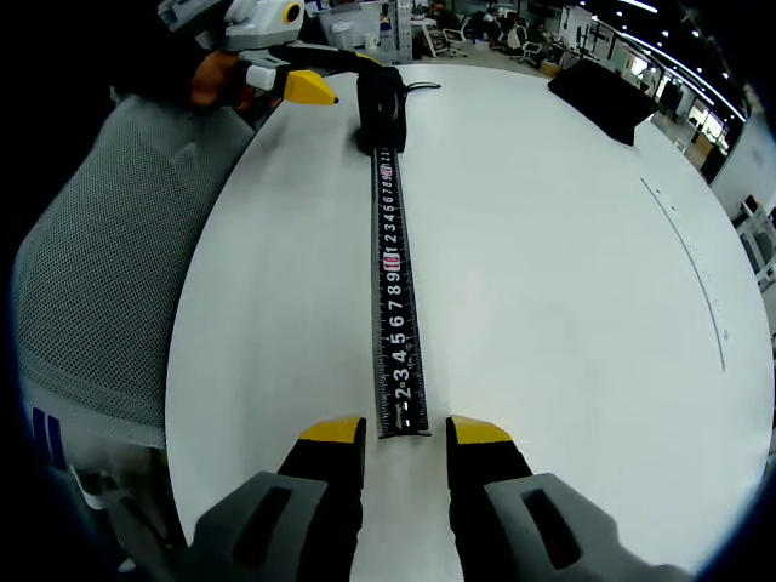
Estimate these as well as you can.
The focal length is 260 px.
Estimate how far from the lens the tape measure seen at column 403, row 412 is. 12.2 centimeters
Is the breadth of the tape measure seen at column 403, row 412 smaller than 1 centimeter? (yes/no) No
